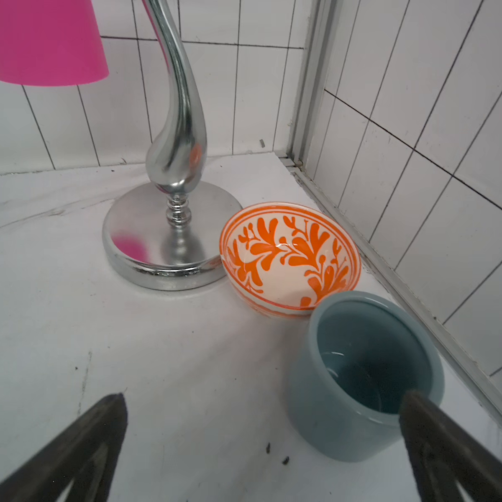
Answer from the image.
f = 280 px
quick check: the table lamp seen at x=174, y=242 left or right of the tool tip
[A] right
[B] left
B
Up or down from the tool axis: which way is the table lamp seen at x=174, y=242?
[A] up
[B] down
B
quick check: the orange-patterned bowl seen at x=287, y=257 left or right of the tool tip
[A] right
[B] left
A
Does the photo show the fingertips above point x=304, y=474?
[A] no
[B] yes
B
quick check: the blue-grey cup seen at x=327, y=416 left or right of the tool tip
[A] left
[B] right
B
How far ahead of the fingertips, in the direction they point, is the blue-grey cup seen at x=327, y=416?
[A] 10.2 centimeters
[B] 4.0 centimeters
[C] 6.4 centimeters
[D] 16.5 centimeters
B
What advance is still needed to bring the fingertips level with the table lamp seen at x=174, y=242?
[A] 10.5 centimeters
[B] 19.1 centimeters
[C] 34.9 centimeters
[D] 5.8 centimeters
B
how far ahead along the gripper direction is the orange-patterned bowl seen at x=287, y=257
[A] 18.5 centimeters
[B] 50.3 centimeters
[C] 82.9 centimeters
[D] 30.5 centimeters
A
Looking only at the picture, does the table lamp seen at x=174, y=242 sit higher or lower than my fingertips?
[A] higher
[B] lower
A
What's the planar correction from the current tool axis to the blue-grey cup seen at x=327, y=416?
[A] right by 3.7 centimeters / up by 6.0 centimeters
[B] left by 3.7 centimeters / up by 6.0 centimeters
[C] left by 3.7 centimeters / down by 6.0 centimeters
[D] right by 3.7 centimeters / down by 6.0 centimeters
D
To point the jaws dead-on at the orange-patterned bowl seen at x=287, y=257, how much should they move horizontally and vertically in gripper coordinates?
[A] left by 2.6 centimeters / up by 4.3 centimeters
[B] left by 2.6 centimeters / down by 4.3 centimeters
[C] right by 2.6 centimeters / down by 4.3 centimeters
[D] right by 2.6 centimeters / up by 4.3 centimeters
C
